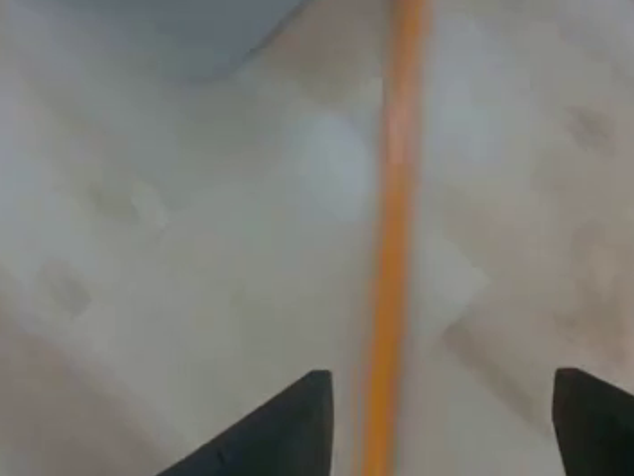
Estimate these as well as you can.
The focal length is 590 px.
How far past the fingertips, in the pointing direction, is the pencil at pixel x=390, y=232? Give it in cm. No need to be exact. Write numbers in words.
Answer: Five centimetres
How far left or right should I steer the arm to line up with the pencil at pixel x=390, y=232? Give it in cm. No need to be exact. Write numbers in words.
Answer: Left: one centimetre
